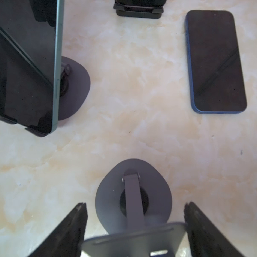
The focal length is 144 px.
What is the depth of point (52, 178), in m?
0.167
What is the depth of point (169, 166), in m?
0.175
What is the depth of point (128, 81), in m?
0.196
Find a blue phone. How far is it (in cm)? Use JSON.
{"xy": [216, 62], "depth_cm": 19.8}
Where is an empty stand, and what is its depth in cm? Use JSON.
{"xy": [108, 189], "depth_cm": 16.2}
